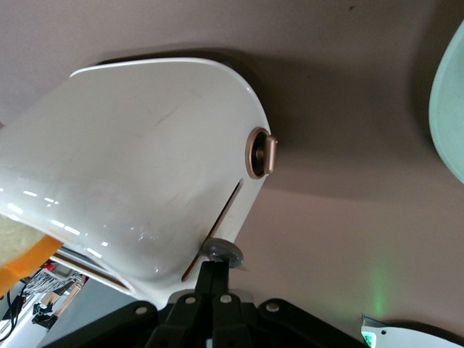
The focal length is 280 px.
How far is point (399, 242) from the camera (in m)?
0.291
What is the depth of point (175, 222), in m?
0.148
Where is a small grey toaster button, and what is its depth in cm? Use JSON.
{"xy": [223, 251], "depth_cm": 15.4}
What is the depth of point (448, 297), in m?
0.326
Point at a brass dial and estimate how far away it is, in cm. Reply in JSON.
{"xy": [260, 153], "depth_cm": 21.2}
